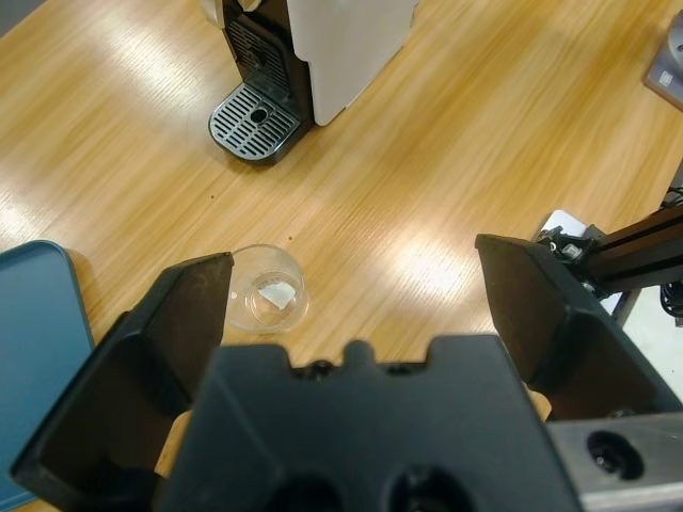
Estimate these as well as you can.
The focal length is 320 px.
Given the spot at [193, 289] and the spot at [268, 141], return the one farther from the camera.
The spot at [268, 141] lies farther out.
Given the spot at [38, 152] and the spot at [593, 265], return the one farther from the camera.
The spot at [38, 152] lies farther out.
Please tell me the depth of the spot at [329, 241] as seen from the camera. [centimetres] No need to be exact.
I'd say 35 cm.
